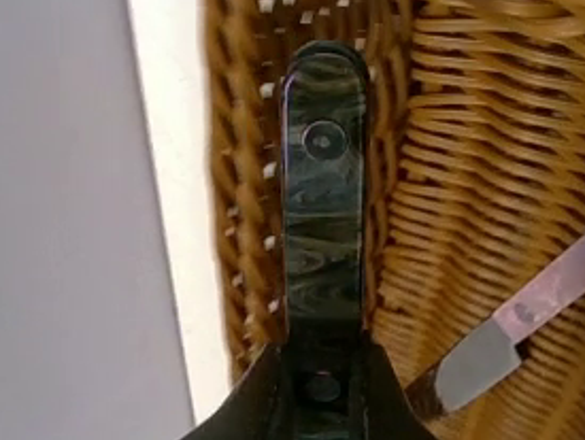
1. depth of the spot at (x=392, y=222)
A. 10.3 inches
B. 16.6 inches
A
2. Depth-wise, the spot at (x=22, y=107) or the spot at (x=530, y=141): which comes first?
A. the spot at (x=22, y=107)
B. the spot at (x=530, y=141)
B
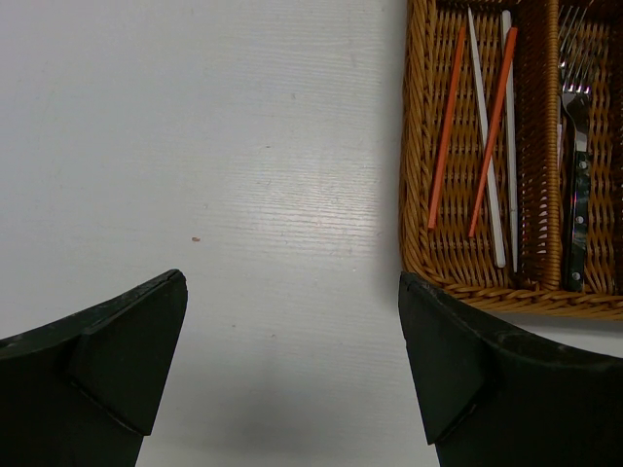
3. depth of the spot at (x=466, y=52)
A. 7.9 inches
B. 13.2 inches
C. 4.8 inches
B
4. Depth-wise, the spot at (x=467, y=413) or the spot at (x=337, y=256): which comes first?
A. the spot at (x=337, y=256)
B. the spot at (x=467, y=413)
B
